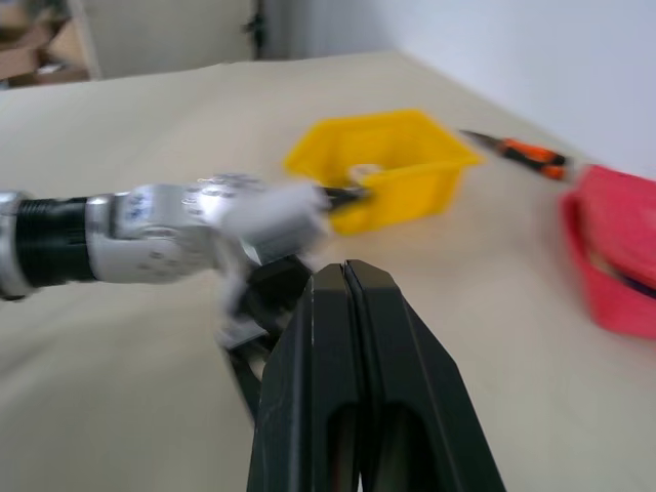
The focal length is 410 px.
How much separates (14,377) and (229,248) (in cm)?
18.4

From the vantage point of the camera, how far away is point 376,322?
6.8cm

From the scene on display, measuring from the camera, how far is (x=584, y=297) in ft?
1.264

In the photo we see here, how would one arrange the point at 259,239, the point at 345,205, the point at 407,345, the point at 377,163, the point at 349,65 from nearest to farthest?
the point at 407,345 → the point at 259,239 → the point at 345,205 → the point at 377,163 → the point at 349,65

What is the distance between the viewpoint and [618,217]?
39.3 centimetres

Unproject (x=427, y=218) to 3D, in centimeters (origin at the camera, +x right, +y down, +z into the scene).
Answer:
(11.3, -2.5, 44.2)

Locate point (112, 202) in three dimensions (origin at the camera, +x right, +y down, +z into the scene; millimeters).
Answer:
(-128, -24, 247)

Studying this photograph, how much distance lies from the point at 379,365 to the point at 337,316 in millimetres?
11

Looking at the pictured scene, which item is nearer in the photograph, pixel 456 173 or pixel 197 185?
pixel 197 185

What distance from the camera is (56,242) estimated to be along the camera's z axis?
0.762 ft

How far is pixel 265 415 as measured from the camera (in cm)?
6.2

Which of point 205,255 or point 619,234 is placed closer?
point 205,255

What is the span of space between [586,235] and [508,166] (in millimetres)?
150

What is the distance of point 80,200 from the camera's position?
245mm

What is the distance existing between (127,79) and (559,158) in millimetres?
683

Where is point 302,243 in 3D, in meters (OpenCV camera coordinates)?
(-0.012, 0.001, 0.246)

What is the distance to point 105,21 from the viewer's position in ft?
2.770

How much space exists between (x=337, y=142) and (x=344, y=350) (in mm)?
411

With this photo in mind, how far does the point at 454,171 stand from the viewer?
415mm

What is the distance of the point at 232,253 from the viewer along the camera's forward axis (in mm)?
241

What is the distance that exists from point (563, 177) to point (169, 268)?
50.7 centimetres

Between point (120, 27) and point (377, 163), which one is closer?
point (377, 163)

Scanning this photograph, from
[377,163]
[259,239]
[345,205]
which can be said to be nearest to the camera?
[259,239]
